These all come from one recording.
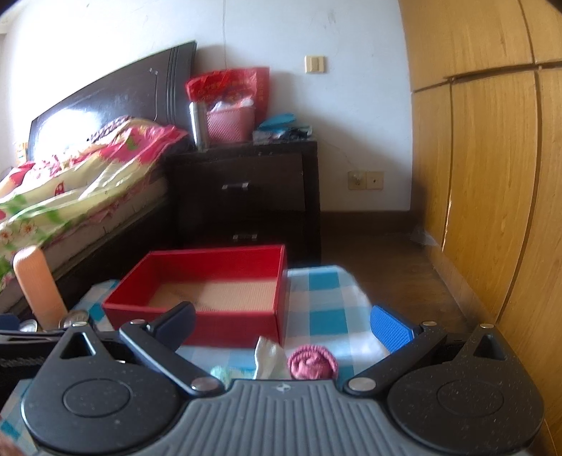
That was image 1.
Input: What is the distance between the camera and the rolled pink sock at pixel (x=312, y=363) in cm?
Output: 26.8
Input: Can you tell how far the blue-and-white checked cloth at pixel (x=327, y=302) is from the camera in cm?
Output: 42.9
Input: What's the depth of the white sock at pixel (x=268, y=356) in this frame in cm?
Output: 29.7
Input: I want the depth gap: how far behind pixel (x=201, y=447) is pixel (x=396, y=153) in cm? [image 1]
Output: 111.8
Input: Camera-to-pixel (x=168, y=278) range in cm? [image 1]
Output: 52.3
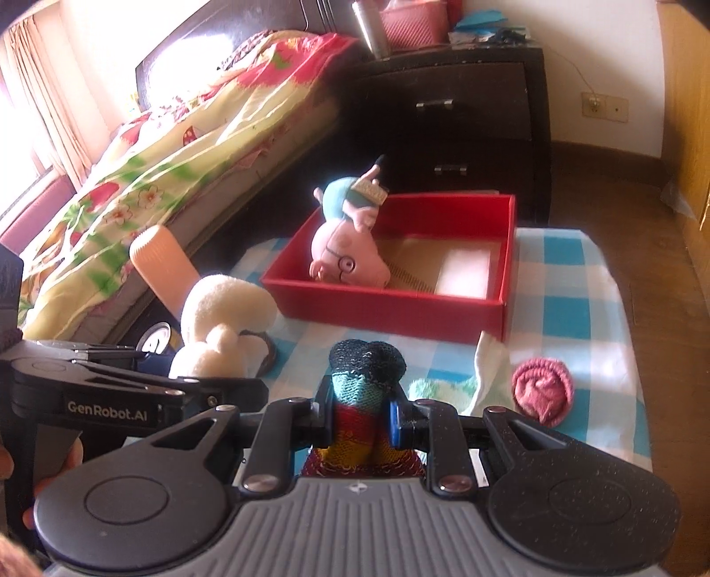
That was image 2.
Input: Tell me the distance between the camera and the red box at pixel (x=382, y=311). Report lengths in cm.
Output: 34.5
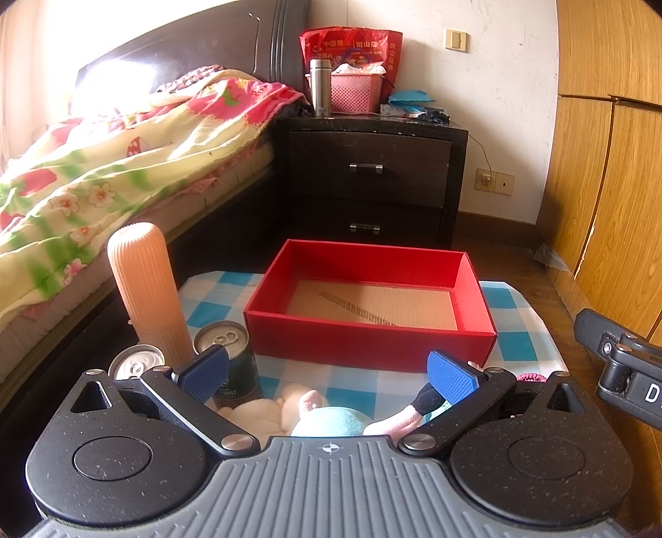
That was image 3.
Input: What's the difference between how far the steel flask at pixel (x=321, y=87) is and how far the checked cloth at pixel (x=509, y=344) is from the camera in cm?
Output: 43.3
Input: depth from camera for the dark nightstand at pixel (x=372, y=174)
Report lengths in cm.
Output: 82.8
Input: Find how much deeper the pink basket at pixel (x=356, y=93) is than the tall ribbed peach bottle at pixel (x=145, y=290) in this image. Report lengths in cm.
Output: 62.6
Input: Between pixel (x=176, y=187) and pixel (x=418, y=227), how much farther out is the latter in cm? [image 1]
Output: 17.2
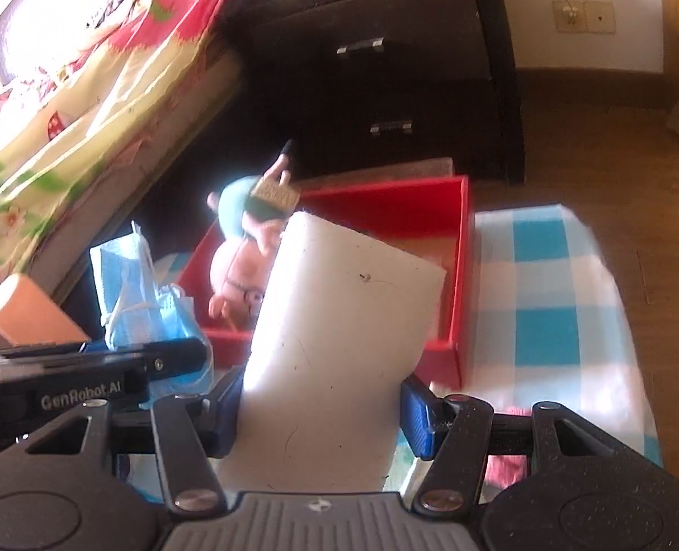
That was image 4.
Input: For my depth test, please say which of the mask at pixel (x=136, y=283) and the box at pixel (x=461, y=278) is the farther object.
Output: box
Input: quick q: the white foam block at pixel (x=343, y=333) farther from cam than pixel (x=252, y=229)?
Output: nope
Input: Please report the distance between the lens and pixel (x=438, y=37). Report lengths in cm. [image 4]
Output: 63.9
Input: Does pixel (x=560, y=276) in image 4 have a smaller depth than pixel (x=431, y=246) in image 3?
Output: yep
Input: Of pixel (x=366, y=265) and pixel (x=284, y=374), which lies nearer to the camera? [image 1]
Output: pixel (x=284, y=374)
